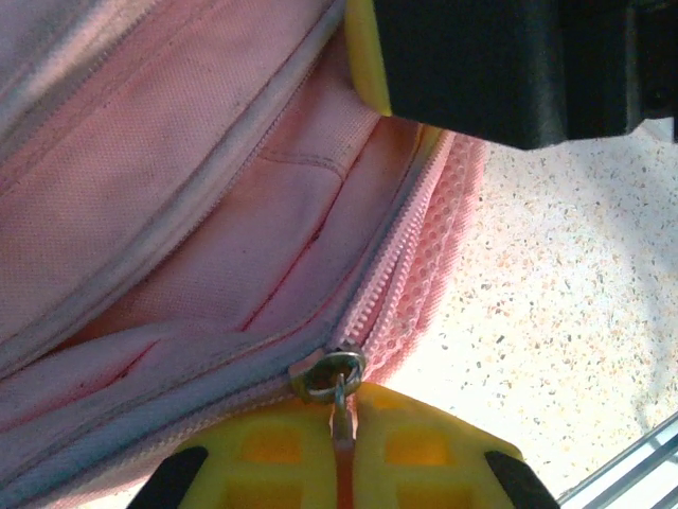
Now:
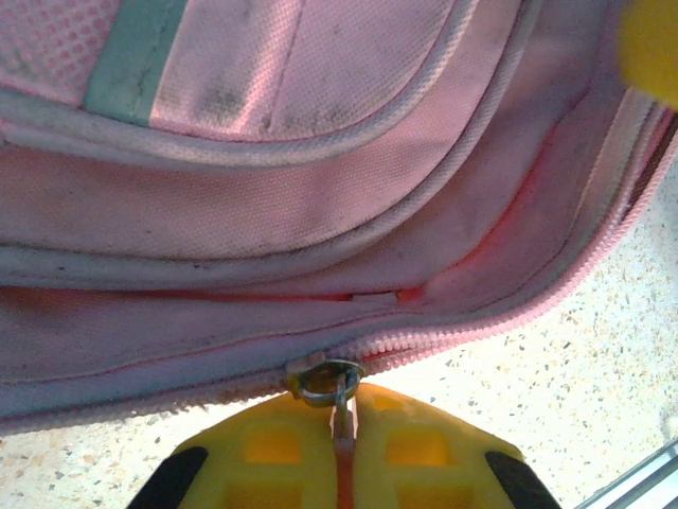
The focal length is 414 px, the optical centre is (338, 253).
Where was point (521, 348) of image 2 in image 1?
[447, 347]
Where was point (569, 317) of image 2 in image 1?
[498, 310]
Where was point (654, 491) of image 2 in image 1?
[637, 487]
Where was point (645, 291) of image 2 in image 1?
[588, 273]
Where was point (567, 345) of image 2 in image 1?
[500, 339]
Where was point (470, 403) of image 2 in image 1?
hidden
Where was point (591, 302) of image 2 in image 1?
[523, 292]
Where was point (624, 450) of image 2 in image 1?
[592, 445]
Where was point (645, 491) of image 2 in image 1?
[626, 488]
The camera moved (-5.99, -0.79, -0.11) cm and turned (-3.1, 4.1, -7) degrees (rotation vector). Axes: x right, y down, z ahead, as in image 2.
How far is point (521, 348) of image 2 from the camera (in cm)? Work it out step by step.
In image 1: (447, 347)
Lens distortion: small
Without the rotation = (447, 347) rotated by (3.1, -4.1, 7) degrees = (404, 333)
Shift in x = 404 − 521 = -117 px
Pixels from centre = 404 − 338 = 66 px
Depth = (focal length × move right − pixels from centre × move ahead) ÷ shift = (414 × (-5.99) − 66 × (-0.11)) ÷ (-117) = (-2479.86 − (-7.26)) ÷ (-117) = -2472.6 ÷ (-117) = 21.1 cm
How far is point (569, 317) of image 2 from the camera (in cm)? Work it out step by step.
In image 1: (498, 310)
Lens distortion: small
Without the rotation = (498, 310) rotated by (3.1, -4.1, 7) degrees = (457, 303)
Shift in x = 457 − 569 = -112 px
Pixels from centre = 457 − 338 = 119 px
Depth = (focal length × move right − pixels from centre × move ahead) ÷ shift = (414 × (-5.99) − 119 × (-0.11)) ÷ (-112) = (-2479.86 − (-13.09)) ÷ (-112) = -2466.77 ÷ (-112) = 22.0 cm
